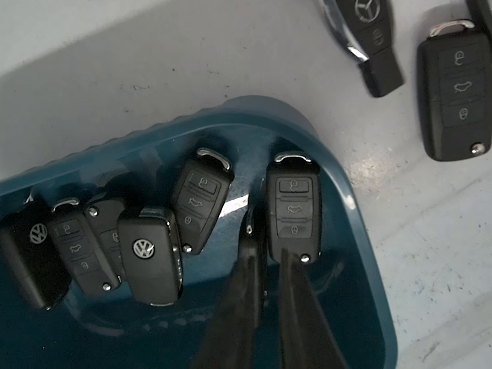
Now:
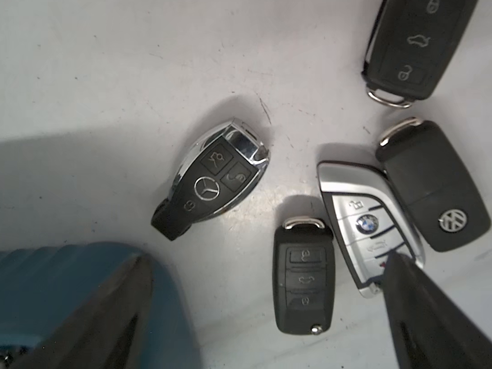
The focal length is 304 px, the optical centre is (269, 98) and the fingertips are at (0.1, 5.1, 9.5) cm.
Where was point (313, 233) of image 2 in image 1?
[464, 32]
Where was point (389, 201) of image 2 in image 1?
out of view
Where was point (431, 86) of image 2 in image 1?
out of view
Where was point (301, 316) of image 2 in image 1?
[459, 134]
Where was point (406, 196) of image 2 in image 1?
out of view
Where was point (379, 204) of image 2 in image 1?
out of view
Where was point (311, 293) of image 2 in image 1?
[470, 102]
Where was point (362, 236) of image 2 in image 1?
out of view
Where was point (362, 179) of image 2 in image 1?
out of view
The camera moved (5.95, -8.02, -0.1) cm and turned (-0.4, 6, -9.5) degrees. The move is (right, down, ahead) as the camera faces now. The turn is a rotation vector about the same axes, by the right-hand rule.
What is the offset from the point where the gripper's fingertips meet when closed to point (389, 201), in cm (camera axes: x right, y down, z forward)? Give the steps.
In image 1: out of view, so can't triangulate
Depth by eye ≈ 14.8 cm
Right of the camera ≈ 5.9 cm
Down from the camera ≈ 4.7 cm
Offset = (right, down, depth) − fingertips = (5.9, 4.7, 14.8) − (0.1, 5.1, 9.5) = (5.8, -0.4, 5.3) cm
Between the fingers? no
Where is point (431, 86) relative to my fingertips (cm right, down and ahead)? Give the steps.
In image 1: out of view, so can't triangulate
Depth by eye ≈ 13.1 cm
Right of the camera = (x − centre x) × depth / focal length = (431 − 269) × 13.1 / 304 = 7.0 cm
Down from the camera = (y − centre y) × depth / focal length = (86 − 98) × 13.1 / 304 = -0.5 cm
Offset = (right, down, depth) − fingertips = (7.0, -0.5, 13.1) − (0.1, 5.1, 9.5) = (6.9, -5.6, 3.6) cm
Between the fingers? no
